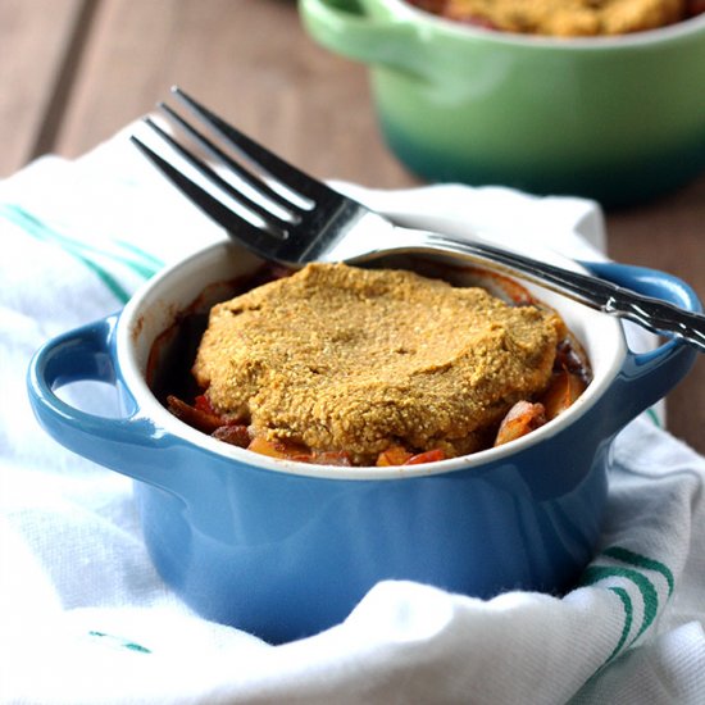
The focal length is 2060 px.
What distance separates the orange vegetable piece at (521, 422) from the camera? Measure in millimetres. 414 mm
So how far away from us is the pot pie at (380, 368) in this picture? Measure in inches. 16.9 in
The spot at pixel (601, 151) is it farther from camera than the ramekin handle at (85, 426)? Yes
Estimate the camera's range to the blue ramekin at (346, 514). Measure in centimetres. 39.7 cm
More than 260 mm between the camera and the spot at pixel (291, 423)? Yes
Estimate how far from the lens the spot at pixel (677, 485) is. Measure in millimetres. 457 mm
